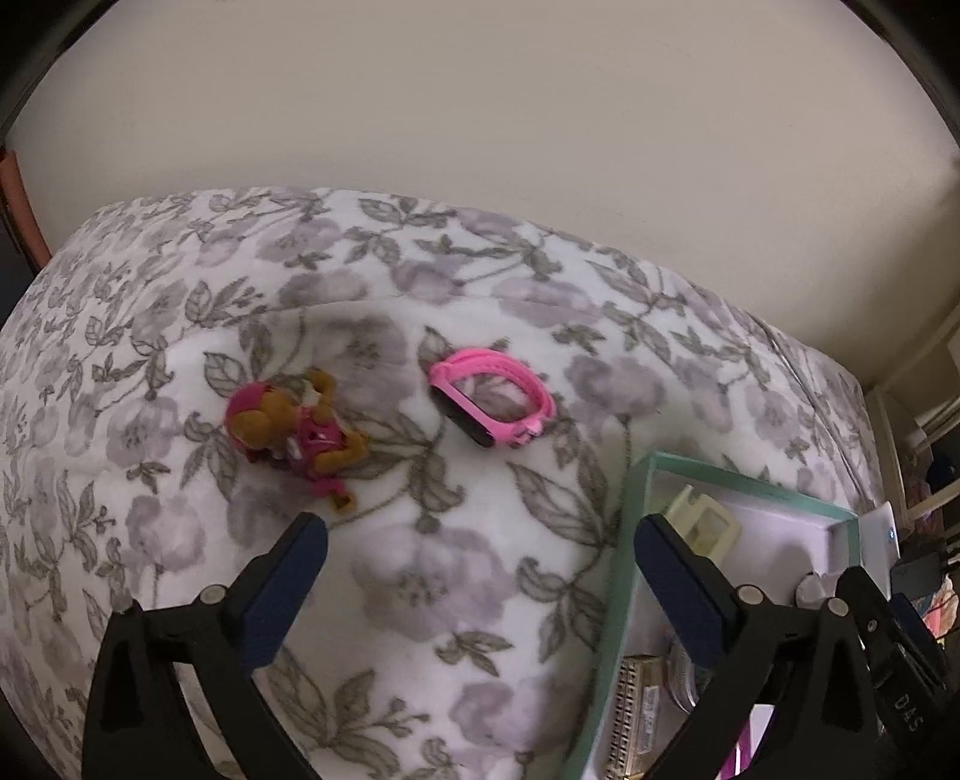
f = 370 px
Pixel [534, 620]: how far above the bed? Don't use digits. zero inches
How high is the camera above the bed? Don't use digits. seven inches
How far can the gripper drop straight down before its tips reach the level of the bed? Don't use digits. two inches
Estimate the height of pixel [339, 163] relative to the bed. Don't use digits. one inch
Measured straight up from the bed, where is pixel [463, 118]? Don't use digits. three inches
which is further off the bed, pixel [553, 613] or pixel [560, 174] pixel [560, 174]
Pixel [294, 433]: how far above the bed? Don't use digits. one inch
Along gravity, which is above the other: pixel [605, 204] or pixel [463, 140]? pixel [463, 140]
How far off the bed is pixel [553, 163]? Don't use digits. two inches
